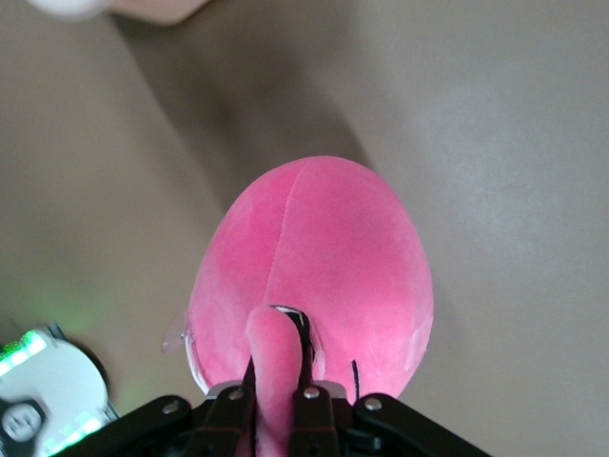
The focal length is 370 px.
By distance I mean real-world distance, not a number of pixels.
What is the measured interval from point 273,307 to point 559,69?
33.8cm

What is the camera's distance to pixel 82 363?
55.1cm

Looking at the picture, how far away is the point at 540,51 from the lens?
32.3cm

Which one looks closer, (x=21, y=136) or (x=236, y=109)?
(x=236, y=109)

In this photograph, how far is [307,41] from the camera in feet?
1.216

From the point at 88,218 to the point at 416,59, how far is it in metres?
0.457

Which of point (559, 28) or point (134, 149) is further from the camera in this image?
point (134, 149)

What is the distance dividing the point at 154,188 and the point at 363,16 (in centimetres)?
31.0

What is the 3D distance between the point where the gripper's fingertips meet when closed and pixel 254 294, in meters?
0.033

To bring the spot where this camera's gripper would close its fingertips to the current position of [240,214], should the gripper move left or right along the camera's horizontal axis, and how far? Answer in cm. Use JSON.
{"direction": "left", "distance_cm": 2.4}

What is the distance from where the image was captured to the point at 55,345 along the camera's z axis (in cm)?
56.3

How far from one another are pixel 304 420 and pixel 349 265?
92 millimetres

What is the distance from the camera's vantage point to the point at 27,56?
1.511 feet

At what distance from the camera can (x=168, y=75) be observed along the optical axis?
16.47 inches

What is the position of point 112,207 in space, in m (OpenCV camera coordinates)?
(-0.257, -0.030, 0.486)

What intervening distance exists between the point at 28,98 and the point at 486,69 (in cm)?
54.8

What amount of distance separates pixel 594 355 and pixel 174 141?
20.31 inches

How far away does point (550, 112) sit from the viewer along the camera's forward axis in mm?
333

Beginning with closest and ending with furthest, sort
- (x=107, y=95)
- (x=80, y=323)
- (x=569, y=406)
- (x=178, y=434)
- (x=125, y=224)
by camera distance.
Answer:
(x=178, y=434) < (x=569, y=406) < (x=107, y=95) < (x=125, y=224) < (x=80, y=323)

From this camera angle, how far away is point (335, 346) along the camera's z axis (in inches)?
6.57

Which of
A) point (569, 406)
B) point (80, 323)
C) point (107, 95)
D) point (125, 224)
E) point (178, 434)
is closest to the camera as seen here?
point (178, 434)

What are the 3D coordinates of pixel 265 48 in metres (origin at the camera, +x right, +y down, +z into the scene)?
(-0.043, -0.190, 0.382)

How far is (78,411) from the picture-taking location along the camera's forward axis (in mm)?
529

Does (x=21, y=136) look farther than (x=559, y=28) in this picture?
Yes

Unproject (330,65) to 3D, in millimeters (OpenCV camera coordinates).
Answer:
(24, -167, 371)

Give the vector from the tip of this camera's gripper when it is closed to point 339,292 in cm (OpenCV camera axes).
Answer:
(2.6, -3.0, 1.1)

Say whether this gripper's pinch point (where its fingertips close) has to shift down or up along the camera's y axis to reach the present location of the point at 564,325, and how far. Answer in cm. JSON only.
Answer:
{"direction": "down", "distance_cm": 3.9}
